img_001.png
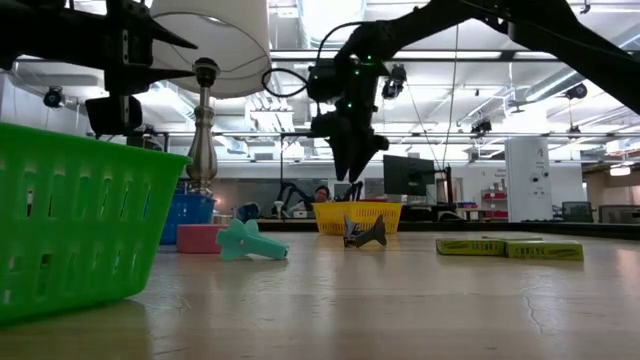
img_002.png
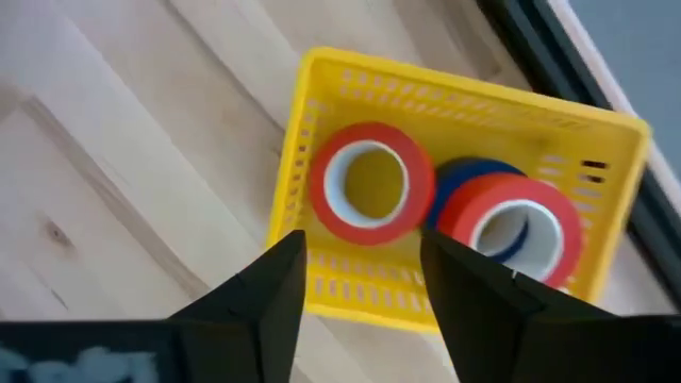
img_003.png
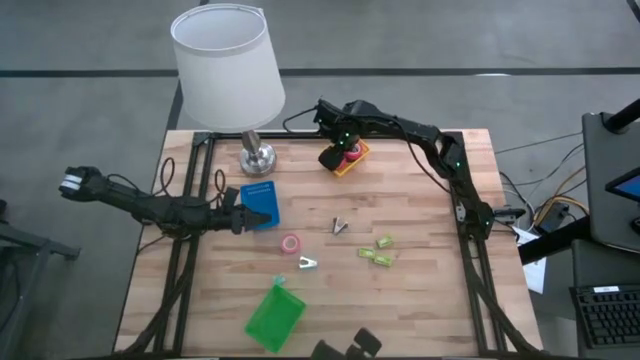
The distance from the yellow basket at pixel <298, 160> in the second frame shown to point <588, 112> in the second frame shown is 5.0 inches.
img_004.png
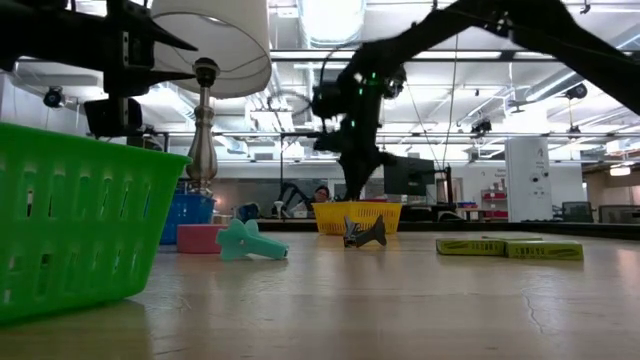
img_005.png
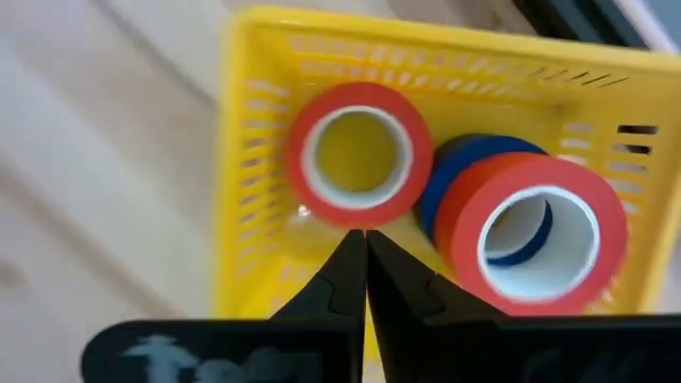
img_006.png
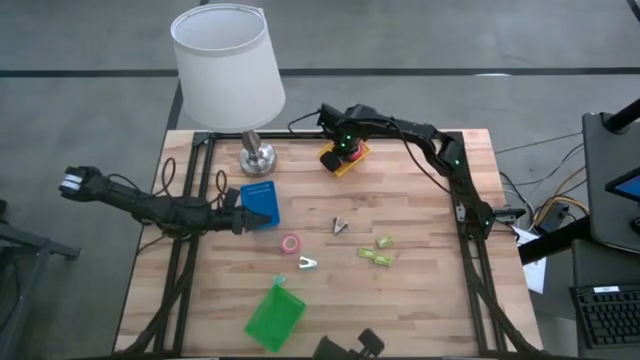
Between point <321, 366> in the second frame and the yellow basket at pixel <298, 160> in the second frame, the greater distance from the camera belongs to point <321, 366> in the second frame.
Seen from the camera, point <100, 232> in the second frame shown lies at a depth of 8.2 inches.
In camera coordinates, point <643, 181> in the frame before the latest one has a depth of 4.9 inches.
